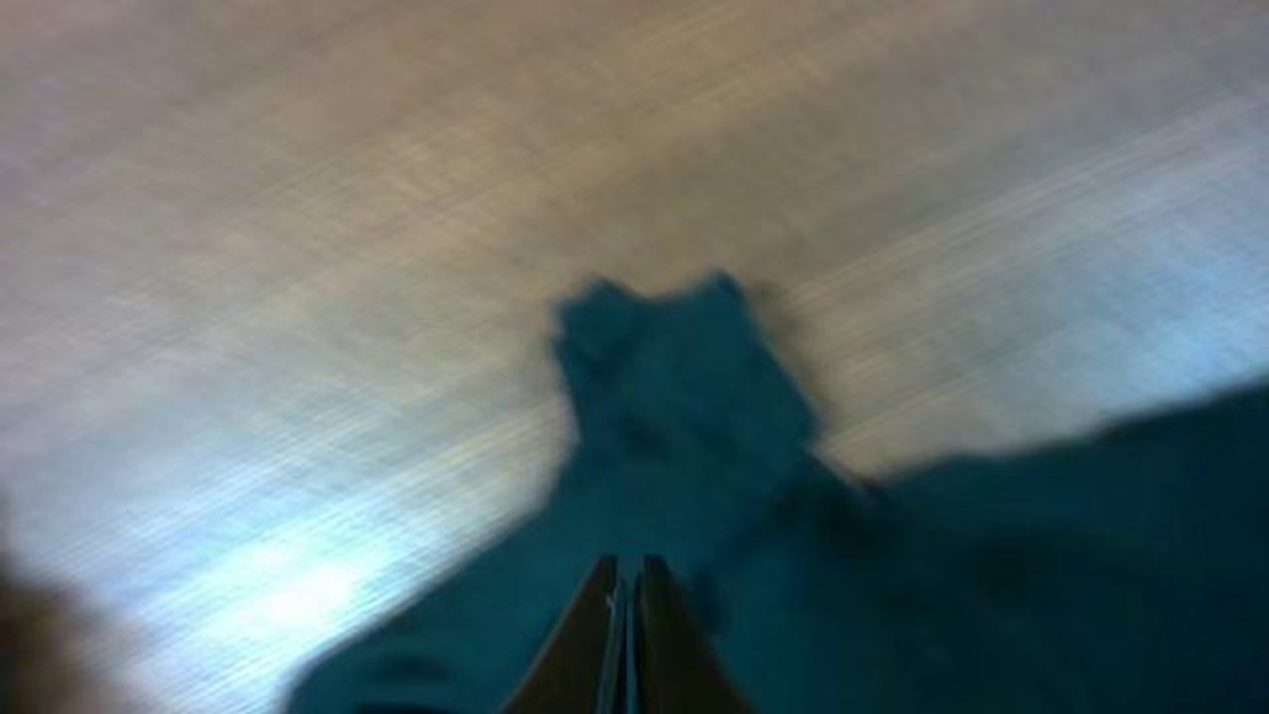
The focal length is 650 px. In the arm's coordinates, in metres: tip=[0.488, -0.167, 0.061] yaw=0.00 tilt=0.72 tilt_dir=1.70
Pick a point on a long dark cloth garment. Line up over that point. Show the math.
Long dark cloth garment: pixel (1038, 582)
Where the gripper would land: (661, 562)
Error right in the image ≈ 0.088 m
Error up in the image ≈ -0.004 m
Image right, in the arm's axes = (cos(yaw), sin(yaw)) = (cos(0.00), sin(0.00)) = (1.000, 0.000)
Image up, in the arm's axes = (-sin(yaw), cos(yaw)) = (0.000, 1.000)
Move = error right × image right + error up × image up = 0.088 × (1.000, 0.000) + (-0.004) × (0.000, 1.000) = (0.088, -0.004) m
New position = tip + move = (0.488, -0.167) + (0.088, -0.004) = (0.576, -0.171) m
Length of the move = √(0.088² + (-0.004)²) = 0.088 m
Lined up already (within 0.02 m)? 0.088 ≥ 0.02, so no
